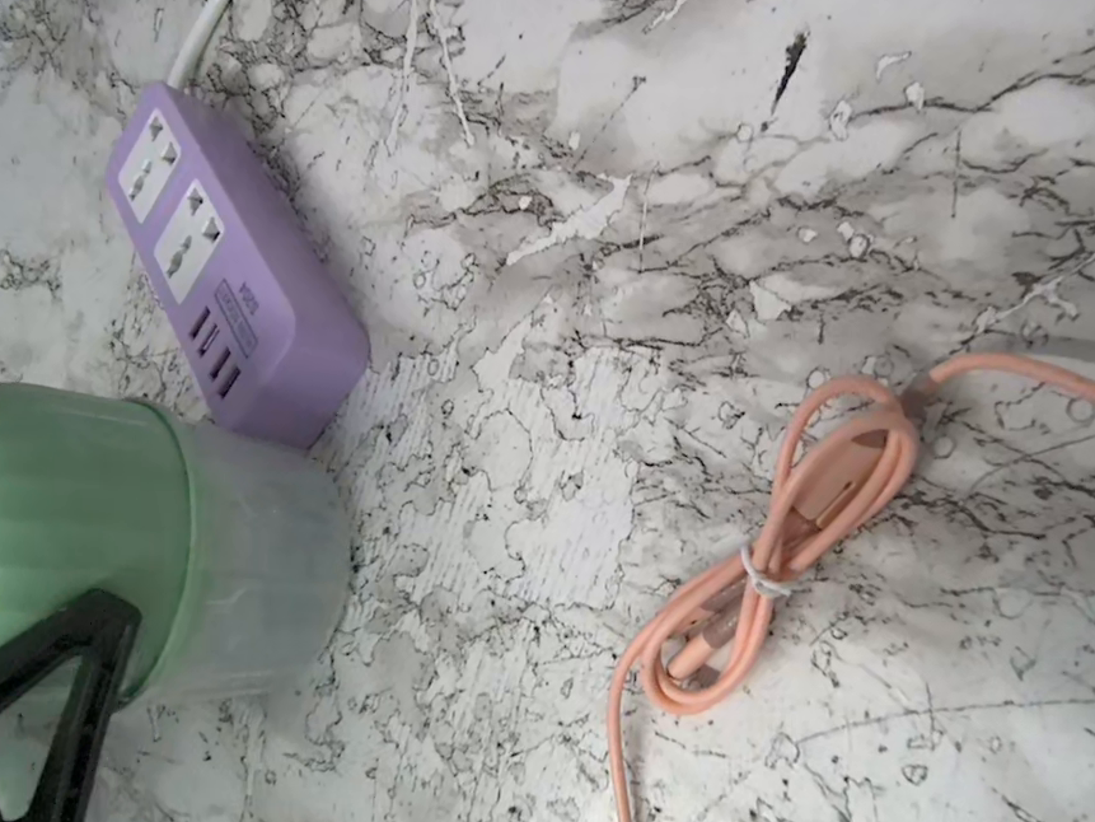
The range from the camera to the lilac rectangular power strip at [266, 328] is 11.4 inches.
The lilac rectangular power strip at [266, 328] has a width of 2.4 inches.
